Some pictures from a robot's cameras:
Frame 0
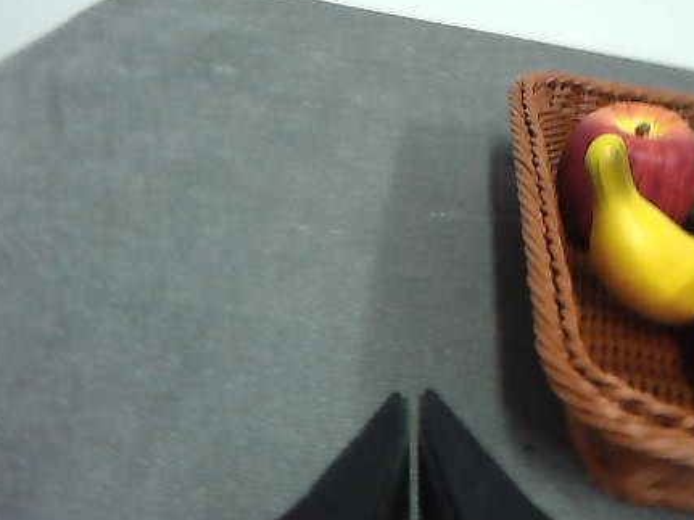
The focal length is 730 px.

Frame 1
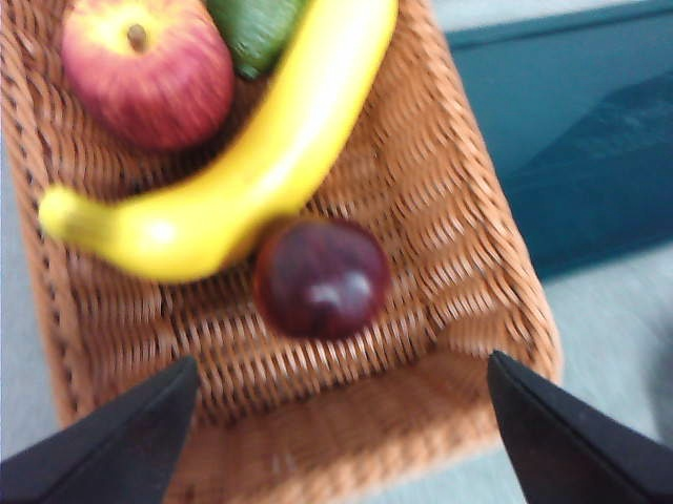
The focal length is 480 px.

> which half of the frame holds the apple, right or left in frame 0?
Right
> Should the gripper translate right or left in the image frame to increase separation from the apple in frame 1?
Right
